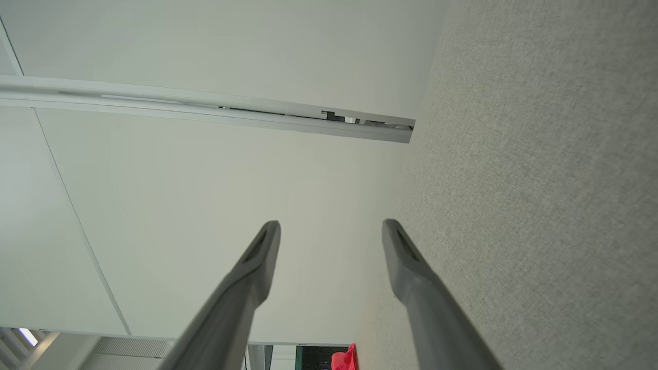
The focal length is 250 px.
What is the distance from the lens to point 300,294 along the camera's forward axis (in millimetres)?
903

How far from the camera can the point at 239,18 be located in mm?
566

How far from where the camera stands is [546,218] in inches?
5.98

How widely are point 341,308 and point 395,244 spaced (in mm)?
915

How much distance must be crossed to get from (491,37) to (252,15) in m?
0.544

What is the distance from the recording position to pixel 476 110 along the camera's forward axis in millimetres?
236

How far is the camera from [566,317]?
0.130m

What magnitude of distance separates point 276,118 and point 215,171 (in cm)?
23.5

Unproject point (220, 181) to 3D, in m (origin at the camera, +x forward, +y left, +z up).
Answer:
(0.728, 0.317, 0.072)

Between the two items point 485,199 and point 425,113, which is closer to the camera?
point 485,199

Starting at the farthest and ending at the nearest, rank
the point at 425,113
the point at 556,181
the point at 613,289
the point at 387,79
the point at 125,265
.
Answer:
the point at 125,265, the point at 387,79, the point at 425,113, the point at 556,181, the point at 613,289

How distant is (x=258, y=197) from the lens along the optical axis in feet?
2.467

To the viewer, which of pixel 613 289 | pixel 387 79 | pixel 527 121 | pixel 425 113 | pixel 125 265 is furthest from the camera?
pixel 125 265

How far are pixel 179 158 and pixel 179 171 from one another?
4.1 cm

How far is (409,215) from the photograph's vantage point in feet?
1.168

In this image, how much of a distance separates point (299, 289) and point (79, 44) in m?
0.906

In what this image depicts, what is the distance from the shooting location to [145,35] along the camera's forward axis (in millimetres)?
573

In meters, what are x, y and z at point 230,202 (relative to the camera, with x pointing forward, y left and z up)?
(0.757, 0.298, 0.010)

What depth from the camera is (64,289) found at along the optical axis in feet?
2.833

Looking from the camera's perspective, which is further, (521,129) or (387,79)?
(387,79)

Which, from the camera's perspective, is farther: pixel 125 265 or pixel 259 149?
pixel 125 265

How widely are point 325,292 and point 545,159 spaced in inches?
32.70

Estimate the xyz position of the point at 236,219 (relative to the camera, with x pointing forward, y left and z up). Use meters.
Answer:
(0.779, 0.290, -0.042)
